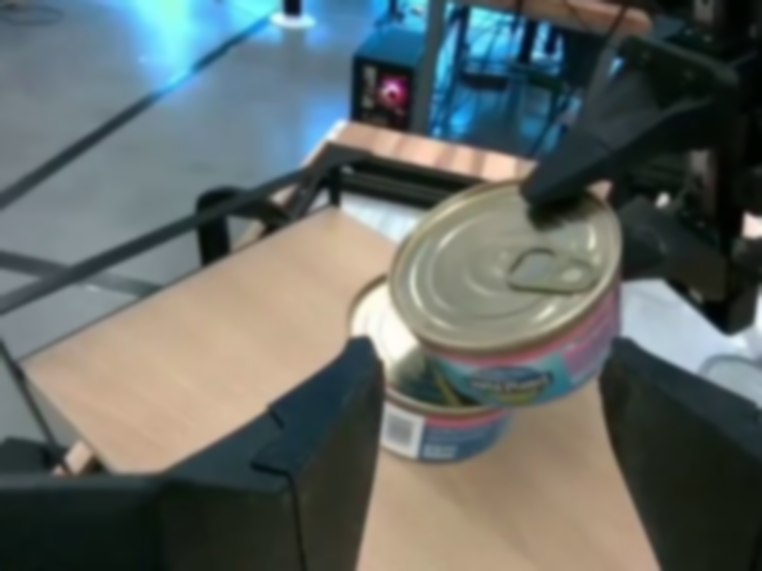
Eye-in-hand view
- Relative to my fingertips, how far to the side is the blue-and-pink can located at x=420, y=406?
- 1.8 cm left
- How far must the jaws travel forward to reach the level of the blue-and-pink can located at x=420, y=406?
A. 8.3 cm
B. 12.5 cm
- A. 8.3 cm
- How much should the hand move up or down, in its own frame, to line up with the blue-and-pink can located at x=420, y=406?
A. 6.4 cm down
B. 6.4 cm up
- A. 6.4 cm down
